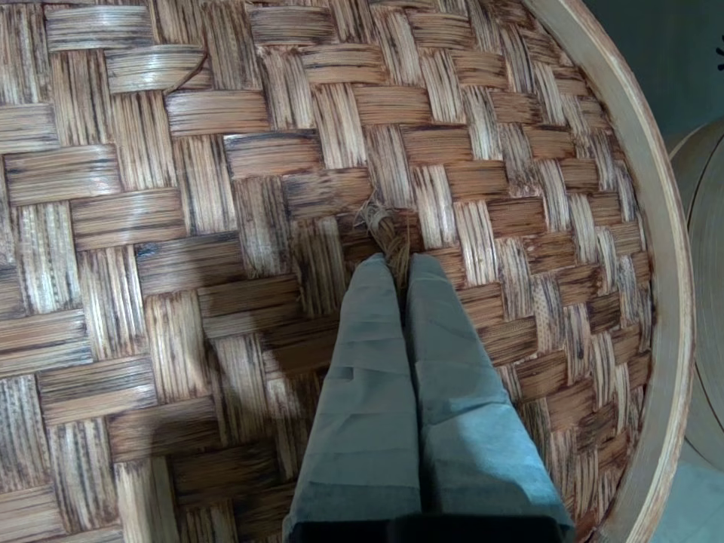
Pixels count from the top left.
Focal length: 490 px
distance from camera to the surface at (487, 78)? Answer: 7.0 inches.
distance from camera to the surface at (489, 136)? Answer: 7.0 inches.
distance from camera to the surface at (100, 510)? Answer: 5.1 inches.
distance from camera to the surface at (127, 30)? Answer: 5.5 inches.
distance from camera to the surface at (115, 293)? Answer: 5.3 inches.
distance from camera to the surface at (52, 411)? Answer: 5.0 inches.
